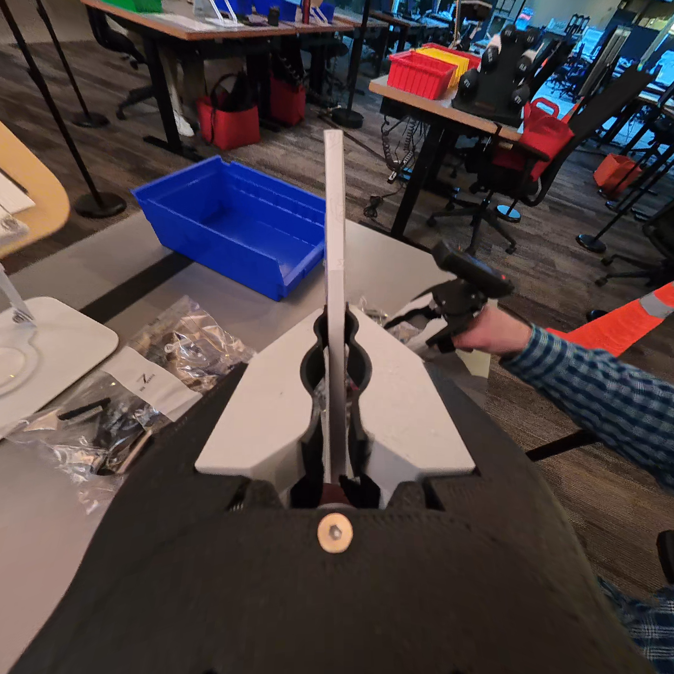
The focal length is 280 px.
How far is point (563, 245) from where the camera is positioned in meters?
2.399

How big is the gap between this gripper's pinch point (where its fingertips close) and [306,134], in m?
3.413

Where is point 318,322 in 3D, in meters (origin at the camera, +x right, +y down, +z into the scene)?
(-0.008, -0.006, 0.116)

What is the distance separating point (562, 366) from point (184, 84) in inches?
124.04

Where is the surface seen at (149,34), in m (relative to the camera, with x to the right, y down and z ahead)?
(-1.101, -1.778, 1.663)

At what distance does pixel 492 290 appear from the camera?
0.380m

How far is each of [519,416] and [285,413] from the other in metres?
1.506

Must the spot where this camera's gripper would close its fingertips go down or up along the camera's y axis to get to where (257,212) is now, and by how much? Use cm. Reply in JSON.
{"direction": "up", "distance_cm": 26.0}

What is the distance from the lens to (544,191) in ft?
5.544

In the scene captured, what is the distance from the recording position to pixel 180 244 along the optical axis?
0.509m

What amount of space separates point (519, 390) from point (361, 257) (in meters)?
1.199

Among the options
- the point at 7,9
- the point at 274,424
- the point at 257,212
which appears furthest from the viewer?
the point at 7,9

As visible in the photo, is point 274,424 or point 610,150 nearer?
point 274,424

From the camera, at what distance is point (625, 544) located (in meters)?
1.027

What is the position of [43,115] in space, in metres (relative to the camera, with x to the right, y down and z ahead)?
(-2.260, -1.706, 2.177)

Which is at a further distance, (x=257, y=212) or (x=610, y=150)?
(x=610, y=150)

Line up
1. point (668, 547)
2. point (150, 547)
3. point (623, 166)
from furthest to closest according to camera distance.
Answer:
point (623, 166)
point (668, 547)
point (150, 547)

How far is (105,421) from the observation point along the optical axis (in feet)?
1.032

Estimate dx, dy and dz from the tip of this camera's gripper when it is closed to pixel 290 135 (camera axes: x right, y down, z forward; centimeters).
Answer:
(-46.0, -195.8, 262.1)

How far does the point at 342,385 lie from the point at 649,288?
10.417 feet

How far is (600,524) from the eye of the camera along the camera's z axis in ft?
3.467

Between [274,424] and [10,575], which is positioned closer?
[274,424]

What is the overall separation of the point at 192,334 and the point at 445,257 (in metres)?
0.356

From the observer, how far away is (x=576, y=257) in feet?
7.577

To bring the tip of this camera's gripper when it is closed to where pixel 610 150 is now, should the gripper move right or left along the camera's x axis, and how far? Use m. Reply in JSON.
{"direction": "right", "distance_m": 4.468}

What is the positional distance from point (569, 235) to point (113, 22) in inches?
155.93

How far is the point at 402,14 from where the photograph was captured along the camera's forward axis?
15.914 feet
